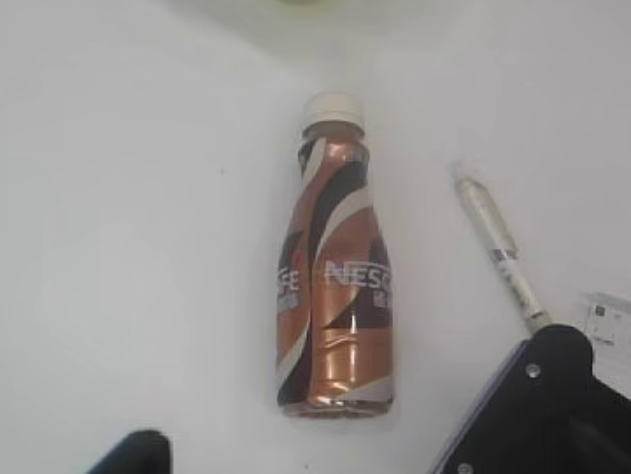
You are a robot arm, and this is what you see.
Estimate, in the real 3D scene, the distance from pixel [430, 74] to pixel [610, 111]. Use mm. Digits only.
108
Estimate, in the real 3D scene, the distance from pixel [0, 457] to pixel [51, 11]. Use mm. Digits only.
237
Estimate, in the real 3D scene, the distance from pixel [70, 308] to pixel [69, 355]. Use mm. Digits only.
24
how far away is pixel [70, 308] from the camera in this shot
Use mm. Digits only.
446
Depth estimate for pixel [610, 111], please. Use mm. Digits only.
499
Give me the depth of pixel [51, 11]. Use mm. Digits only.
484
